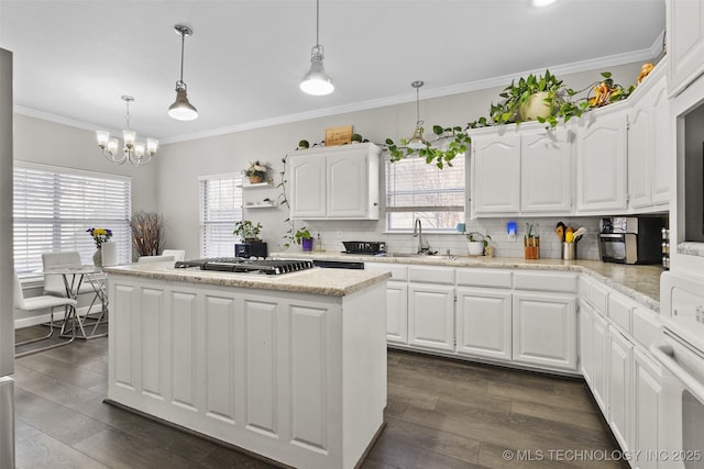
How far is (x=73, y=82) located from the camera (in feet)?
11.9

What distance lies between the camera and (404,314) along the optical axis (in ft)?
11.0

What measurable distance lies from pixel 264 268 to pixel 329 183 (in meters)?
2.27

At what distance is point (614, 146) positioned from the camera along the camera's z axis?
8.89 ft

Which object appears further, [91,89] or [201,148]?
[201,148]

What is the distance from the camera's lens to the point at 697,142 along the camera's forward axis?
3.40 ft

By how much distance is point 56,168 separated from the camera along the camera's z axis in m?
4.63

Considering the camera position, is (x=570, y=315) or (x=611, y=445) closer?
(x=611, y=445)

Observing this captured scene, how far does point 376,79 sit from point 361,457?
11.0 ft

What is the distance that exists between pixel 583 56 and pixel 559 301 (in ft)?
7.39

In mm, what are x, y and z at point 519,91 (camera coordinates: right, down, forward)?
(1544, -1316, 3193)

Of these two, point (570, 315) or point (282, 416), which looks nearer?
point (282, 416)

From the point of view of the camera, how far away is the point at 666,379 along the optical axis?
1.17 meters

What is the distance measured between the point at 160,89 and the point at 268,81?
1.24 metres

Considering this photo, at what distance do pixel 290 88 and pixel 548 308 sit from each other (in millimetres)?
3350

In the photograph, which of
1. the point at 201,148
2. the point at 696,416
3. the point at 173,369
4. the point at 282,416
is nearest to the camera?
the point at 696,416

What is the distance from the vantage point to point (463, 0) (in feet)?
7.94

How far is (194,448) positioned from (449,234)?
3.01 m

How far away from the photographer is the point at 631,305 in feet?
5.41

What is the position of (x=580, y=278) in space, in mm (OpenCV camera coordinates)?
(1755, 338, 2668)

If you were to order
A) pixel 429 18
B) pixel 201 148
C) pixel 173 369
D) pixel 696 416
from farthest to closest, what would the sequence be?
pixel 201 148
pixel 429 18
pixel 173 369
pixel 696 416

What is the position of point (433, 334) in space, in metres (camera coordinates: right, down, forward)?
(0.76, 0.93, 3.22)

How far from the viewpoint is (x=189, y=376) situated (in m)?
2.04
